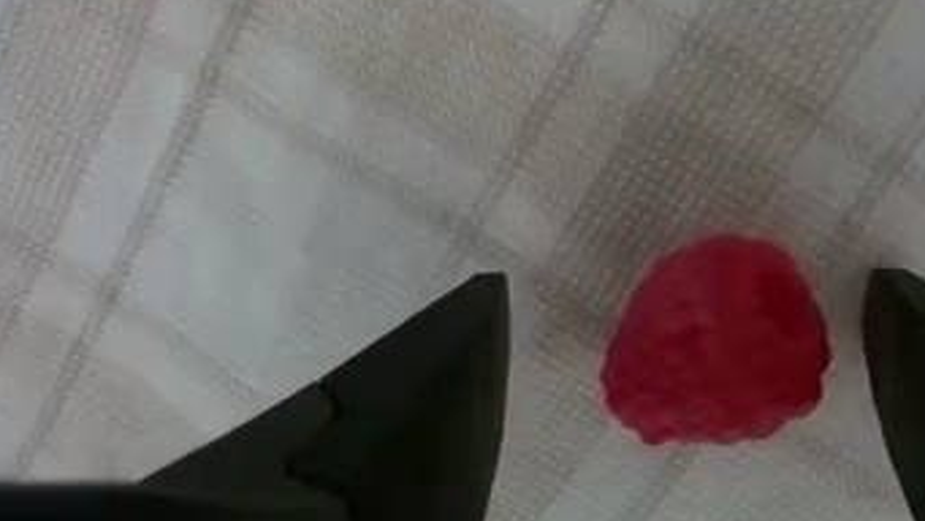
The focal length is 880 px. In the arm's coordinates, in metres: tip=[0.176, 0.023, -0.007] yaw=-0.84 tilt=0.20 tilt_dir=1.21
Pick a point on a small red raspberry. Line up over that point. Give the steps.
Small red raspberry: pixel (717, 337)
Going straight down, the gripper lands at: (667, 311)
Gap right in the picture: about 0.006 m
Gap up in the picture: about 0.002 m
Picture right, in the arm's axes = (cos(yaw), sin(yaw)) = (cos(-0.84), sin(-0.84)) = (0.667, -0.745)
Picture up, in the arm's axes = (-sin(yaw), cos(yaw)) = (0.745, 0.667)
Move = gap right * picture right + gap up * picture up = 0.006 * (0.667, -0.745) + 0.002 * (0.745, 0.667) = (0.005, -0.003) m
Goal = tip + move = (0.176, 0.023) + (0.005, -0.003) = (0.181, 0.020) m
Length of the move = sqrt(0.005^2 + (-0.003)^2) = 0.006 m
Lined up before moving (within 0.02 m)? 0.006 < 0.02, so yes
